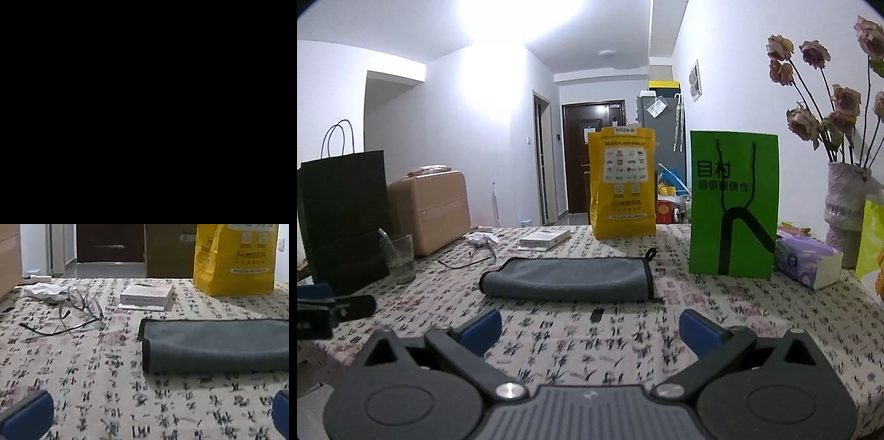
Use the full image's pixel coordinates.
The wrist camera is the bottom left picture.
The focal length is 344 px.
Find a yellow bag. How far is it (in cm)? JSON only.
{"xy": [235, 232], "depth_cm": 72.8}
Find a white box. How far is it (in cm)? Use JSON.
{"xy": [145, 297], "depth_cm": 69.1}
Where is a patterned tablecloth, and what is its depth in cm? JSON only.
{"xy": [119, 416], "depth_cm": 33.9}
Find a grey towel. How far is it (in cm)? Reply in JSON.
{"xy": [239, 345], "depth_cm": 46.1}
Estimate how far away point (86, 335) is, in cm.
54.0
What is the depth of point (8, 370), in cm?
41.7
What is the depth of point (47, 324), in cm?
58.2
